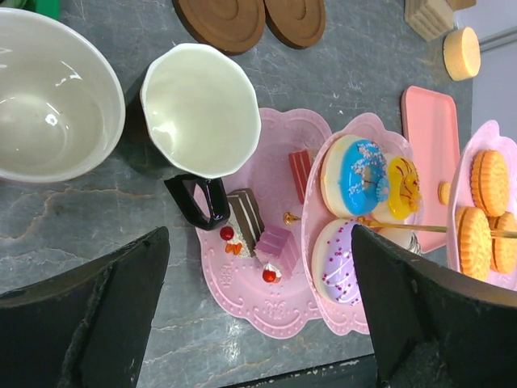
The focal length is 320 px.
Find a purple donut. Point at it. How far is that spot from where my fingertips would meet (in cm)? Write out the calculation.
Where the fingertips would meet: pixel (258, 236), depth ≈ 14.9 cm
Purple donut: pixel (333, 262), depth ≈ 23.2 cm
Forward = object depth − fingertip depth = 23.2 − 14.9 = 8.3 cm
Right of the fingertips ≈ 5.3 cm
Down from the fingertips ≈ 3.0 cm
Distance = √(forward² + right² + down²) = √(8.3² + 5.3² + 3.0²) = 10.3 cm
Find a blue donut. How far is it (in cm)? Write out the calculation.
Position in the image: (363, 155)
Edges: (363, 140), (363, 214)
Size in pixels = 214 − 140 = 74 px
Actual size ≈ 6.0 cm
Distance from the camera = focal length × actual size ÷ size in pixels = 320 × 6.0 ÷ 74 = 25.9 cm
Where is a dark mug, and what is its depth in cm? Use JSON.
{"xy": [180, 186], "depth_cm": 25.9}
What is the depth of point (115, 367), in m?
0.096
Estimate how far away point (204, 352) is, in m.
0.315
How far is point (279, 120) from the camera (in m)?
0.366
